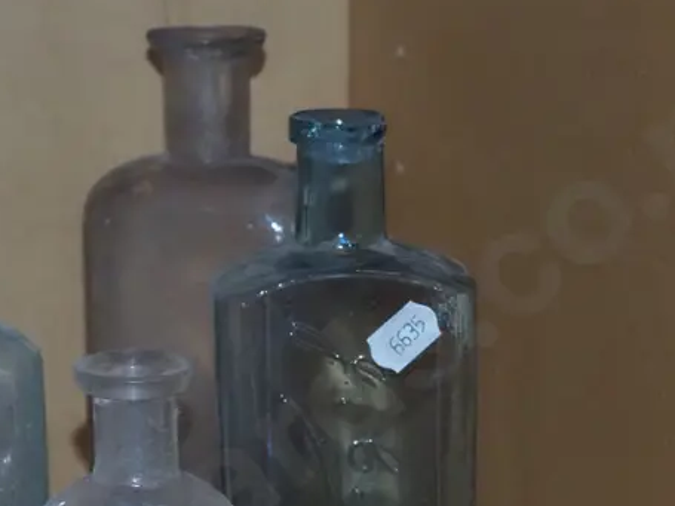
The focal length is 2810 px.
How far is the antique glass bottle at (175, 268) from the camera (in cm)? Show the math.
Edges: (155, 28), (215, 483)
Physical span ~ 12.5 cm
Span in the image = sqrt((215 - 155)**2 + (483 - 28)**2) = 459 px
Depth = focal length * physical span / span in the image = 2810 * 12.5 / 459 = 76.5 cm
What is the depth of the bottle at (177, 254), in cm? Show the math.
Edges: (154, 28), (215, 483)
Physical span ~ 12.5 cm
Span in the image = sqrt((215 - 154)**2 + (483 - 28)**2) = 459 px
Depth = focal length * physical span / span in the image = 2810 * 12.5 / 459 = 76.5 cm
